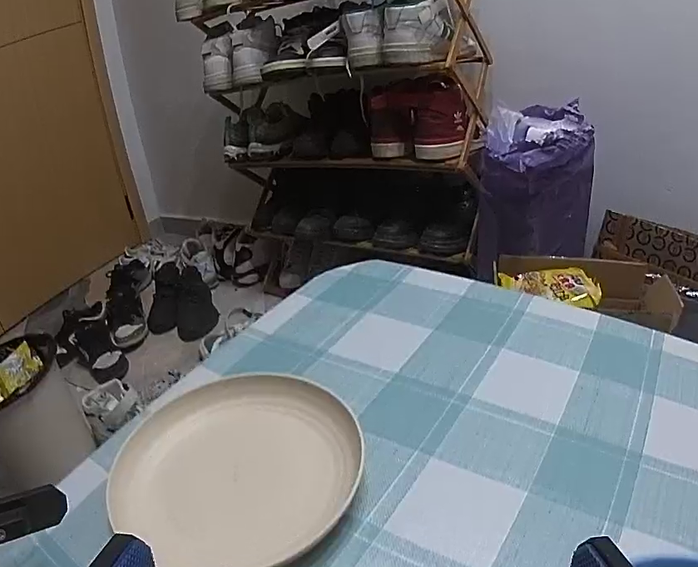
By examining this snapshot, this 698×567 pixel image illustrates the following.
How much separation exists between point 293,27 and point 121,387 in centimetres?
90.8

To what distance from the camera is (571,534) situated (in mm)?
282

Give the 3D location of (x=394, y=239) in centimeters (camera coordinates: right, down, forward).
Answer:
(10.4, -10.2, 117.1)

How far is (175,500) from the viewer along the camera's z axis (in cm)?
34.2

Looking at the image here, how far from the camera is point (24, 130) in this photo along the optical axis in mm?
1588

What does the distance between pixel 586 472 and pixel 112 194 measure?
6.839 ft

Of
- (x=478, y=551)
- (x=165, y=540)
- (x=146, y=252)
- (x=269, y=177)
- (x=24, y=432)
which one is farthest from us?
(x=146, y=252)

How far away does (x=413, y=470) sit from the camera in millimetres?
350

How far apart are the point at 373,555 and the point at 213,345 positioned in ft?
3.282

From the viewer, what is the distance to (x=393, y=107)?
101.8 cm

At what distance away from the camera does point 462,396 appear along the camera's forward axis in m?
0.414

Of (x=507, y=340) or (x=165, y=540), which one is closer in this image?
(x=165, y=540)

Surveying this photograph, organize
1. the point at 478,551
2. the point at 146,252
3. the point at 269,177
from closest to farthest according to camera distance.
the point at 478,551 → the point at 269,177 → the point at 146,252

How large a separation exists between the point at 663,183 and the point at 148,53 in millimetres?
1796

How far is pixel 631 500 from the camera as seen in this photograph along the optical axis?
297 mm

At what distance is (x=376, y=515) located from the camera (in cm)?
31.9

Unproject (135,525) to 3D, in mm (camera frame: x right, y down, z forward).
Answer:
(-158, 167, 315)

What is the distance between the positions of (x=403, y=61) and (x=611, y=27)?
467mm

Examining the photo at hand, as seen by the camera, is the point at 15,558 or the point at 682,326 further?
the point at 682,326

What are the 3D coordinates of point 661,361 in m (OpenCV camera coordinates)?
(0.302, 0.061, 0.424)

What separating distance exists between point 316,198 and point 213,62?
0.465m

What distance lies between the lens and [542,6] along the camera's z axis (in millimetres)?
965

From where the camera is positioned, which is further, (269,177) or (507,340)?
(269,177)
